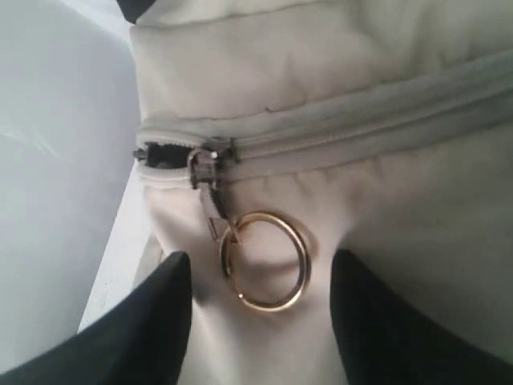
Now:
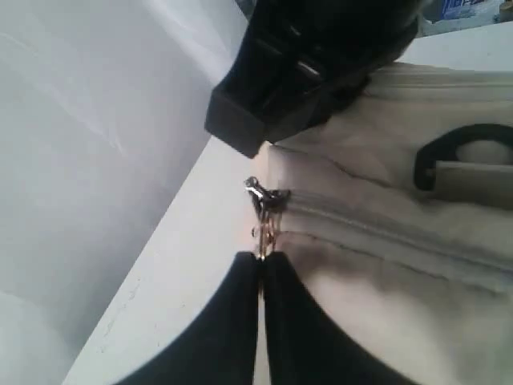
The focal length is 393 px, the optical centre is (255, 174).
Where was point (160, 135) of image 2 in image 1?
[99, 124]
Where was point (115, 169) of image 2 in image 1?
[55, 173]
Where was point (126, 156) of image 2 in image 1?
[64, 155]
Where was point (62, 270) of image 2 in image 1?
[24, 296]
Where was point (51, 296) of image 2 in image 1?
[21, 327]
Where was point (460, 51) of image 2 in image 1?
out of view
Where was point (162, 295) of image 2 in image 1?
hidden
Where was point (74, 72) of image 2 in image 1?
out of view
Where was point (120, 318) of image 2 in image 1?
hidden
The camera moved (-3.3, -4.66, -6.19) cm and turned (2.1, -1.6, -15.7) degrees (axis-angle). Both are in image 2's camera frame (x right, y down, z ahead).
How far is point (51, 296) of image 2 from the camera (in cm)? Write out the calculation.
Same point in image 1: (21, 327)
Lens distortion: small
Corrected for the turn = (21, 327) rotated by (-2.1, 1.6, 15.7) degrees = (-1, 273)
Disparity in x = -1 - 51 = -52 px
Pixels from centre = -1 - 255 = -256 px
Depth = (focal length × move right - pixels from centre × move ahead) / disparity = (393 × (-3.3) - (-256) × (-6.19)) / (-52) = (-1296.9 - 1584.64) / (-52) = -2881.54 / (-52) = 55.4 cm
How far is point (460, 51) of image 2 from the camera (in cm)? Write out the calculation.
Same point in image 1: out of view, so can't triangulate
Depth by eye ≈ 50.3 cm
